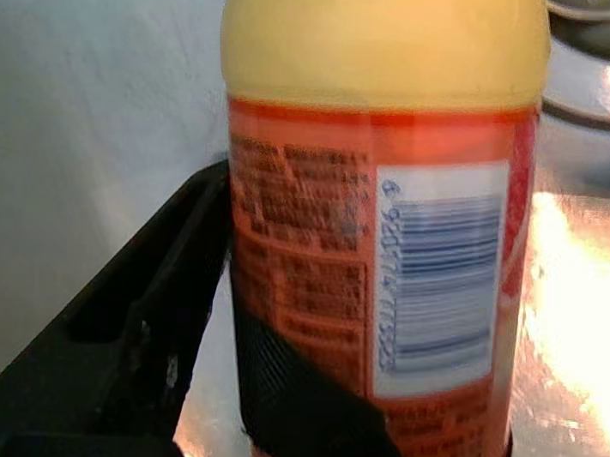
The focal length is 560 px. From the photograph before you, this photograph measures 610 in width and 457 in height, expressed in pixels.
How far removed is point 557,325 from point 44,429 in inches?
6.63

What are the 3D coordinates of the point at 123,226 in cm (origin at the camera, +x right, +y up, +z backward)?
(-4.4, 0.1, -14.8)

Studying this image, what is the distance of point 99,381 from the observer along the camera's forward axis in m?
0.075

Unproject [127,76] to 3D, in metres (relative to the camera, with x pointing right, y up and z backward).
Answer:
(-0.041, 0.036, -0.137)

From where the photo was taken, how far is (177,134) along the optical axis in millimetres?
141

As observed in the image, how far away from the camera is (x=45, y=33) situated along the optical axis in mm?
134

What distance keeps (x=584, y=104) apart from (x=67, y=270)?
14.5 cm

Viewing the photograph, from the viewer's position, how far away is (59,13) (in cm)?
13.3

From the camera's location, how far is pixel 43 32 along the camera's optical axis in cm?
13.4

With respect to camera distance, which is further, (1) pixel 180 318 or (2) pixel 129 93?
(2) pixel 129 93

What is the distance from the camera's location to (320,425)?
0.292 ft

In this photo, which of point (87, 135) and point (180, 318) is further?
point (87, 135)

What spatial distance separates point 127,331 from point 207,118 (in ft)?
0.234

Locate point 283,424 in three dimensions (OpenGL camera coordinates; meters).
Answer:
(-0.003, -0.031, -0.092)

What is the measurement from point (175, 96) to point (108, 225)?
3.6cm

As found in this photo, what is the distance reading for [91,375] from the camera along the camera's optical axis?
7.6 centimetres

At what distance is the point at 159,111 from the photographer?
13.9 cm

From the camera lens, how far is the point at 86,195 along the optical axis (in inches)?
5.71

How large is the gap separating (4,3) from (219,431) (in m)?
0.120
